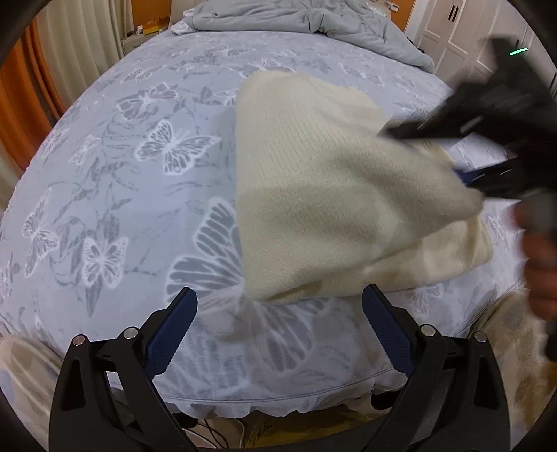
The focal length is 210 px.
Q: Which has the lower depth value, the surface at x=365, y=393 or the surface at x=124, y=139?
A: The surface at x=365, y=393.
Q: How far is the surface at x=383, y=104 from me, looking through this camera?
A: 13.5 in.
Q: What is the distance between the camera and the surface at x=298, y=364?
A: 5.2 in.
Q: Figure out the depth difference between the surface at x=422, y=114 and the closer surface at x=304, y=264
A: 9.9 in.
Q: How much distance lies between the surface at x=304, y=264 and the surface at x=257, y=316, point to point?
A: 2.5 in.
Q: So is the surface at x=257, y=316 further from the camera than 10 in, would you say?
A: Nope.
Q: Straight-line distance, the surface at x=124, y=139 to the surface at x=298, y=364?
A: 12.7 in.
